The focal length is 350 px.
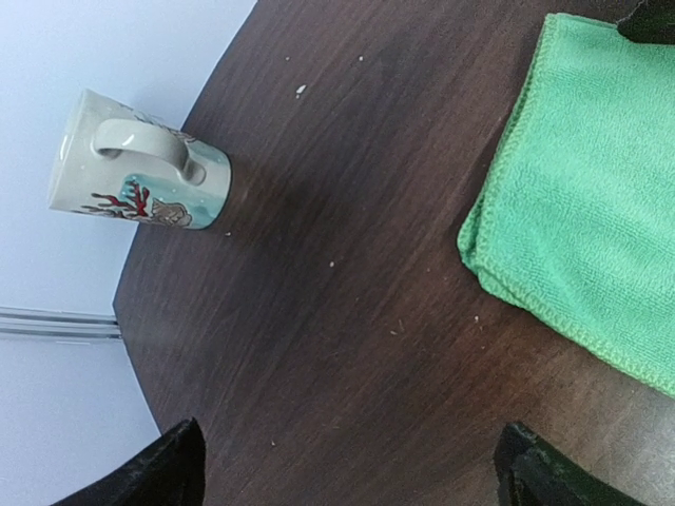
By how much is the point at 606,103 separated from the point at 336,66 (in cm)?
18.2

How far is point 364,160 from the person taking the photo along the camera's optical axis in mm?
206

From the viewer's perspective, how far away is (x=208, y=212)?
0.909 feet

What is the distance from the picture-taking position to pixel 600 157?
0.12m

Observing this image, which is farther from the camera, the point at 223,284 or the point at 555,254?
the point at 223,284

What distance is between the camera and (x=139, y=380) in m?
0.35

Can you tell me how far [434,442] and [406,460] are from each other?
0.02 m

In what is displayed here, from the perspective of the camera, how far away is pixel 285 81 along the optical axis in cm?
26.2

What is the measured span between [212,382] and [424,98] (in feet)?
0.85

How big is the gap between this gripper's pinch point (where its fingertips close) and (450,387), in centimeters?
8.2

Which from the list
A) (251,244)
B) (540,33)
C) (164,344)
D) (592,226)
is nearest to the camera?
(592,226)

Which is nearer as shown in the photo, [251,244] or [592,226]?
[592,226]

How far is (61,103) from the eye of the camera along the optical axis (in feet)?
0.85

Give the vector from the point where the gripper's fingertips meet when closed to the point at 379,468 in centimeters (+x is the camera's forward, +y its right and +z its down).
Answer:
(8.0, 1.7, 6.0)

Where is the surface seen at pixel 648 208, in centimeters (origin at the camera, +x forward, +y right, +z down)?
(10.5, 12.0, -2.2)

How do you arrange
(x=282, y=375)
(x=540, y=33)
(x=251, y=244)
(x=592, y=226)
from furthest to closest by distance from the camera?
(x=251, y=244) > (x=282, y=375) > (x=540, y=33) > (x=592, y=226)

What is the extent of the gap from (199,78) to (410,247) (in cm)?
32.8

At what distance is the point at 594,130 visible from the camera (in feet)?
0.40

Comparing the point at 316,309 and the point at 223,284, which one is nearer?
the point at 316,309

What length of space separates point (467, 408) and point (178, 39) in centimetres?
41.9

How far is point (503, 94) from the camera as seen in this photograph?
15.9 cm

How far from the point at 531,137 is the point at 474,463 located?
15.2 centimetres

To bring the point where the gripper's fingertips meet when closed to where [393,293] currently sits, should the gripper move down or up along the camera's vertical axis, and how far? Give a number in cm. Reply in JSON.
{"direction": "up", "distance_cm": 3.7}

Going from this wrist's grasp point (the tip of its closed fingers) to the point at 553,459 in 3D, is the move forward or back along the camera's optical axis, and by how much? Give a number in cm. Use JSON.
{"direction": "back", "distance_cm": 2.7}

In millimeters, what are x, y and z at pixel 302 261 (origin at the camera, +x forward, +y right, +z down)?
(223, -28, -1)

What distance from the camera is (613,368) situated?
117 millimetres

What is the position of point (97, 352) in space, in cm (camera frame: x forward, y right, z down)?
(40.6, -35.3, 12.6)
